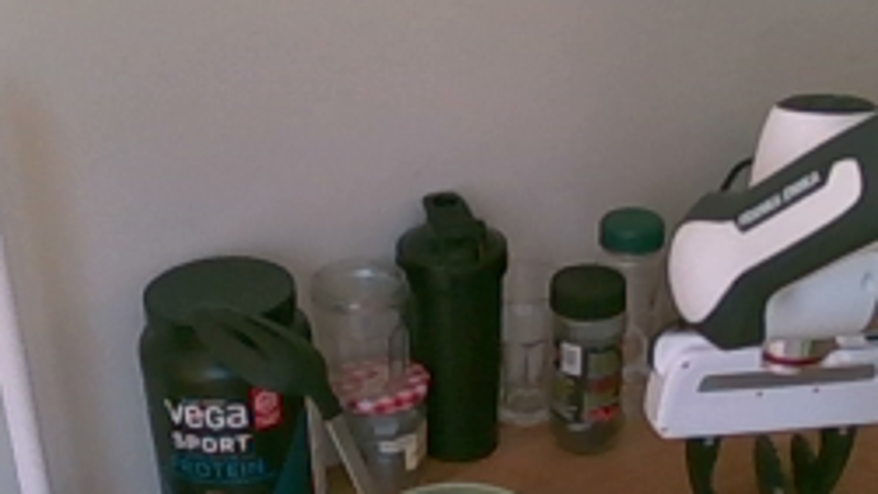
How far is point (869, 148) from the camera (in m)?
0.69
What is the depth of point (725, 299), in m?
0.82
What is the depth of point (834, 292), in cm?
83.9
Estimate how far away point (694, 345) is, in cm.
99.4
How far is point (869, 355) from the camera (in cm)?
100.2
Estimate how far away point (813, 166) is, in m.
0.74
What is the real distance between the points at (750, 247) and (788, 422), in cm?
27.2
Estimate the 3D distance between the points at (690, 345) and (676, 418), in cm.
5.8
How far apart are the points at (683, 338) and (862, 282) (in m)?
0.18
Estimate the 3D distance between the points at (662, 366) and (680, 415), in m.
0.04
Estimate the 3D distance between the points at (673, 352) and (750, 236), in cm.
21.2
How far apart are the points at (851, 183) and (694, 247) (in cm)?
15.0
